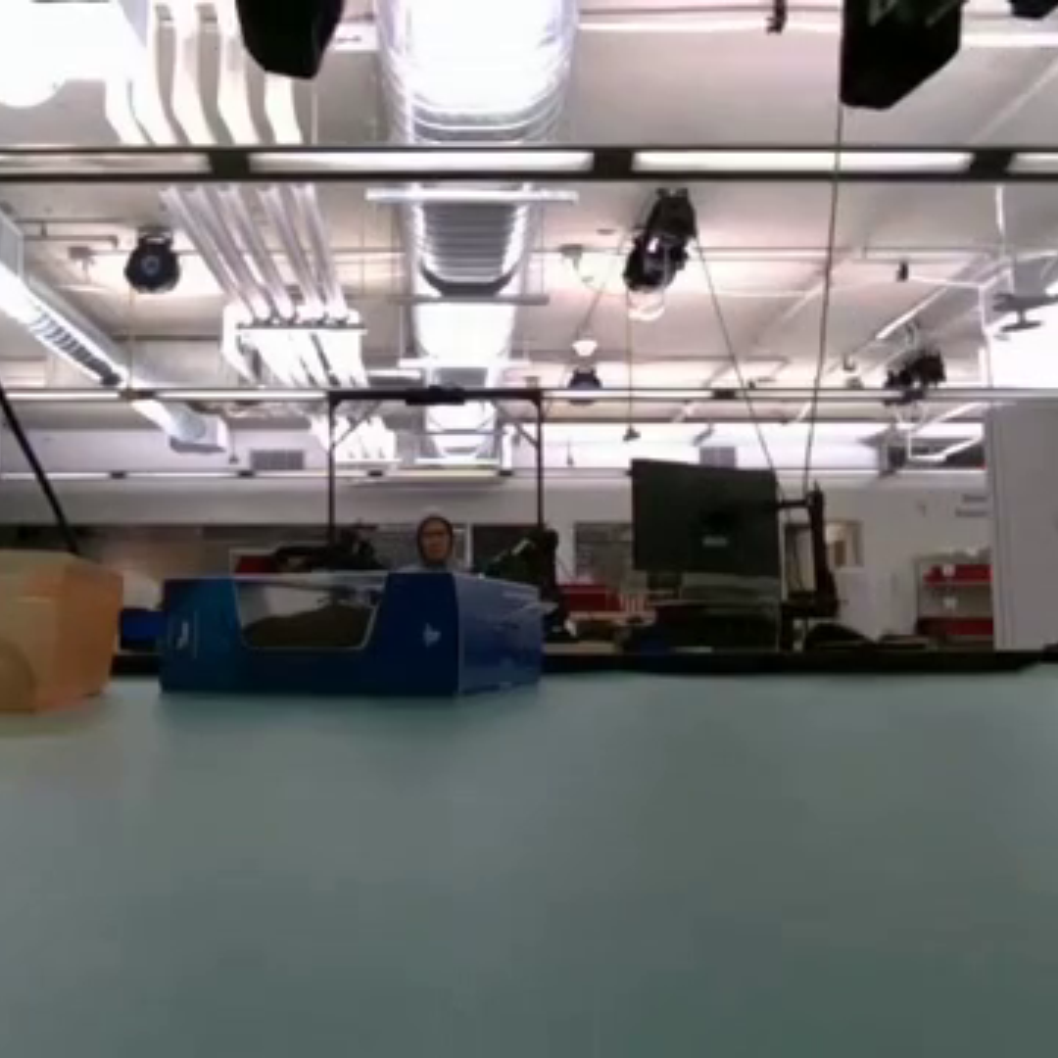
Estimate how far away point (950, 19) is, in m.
0.34
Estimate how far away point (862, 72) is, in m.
0.36
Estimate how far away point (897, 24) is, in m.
0.34
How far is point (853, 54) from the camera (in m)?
0.36
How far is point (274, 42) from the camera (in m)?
0.32
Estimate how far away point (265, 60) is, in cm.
32.9
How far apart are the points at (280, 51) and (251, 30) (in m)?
0.01
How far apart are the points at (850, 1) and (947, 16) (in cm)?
4.5
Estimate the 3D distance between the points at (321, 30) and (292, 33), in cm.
1.0
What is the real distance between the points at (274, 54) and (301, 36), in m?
0.01
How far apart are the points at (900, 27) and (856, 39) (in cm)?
3.1
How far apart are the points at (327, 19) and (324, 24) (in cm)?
0.3
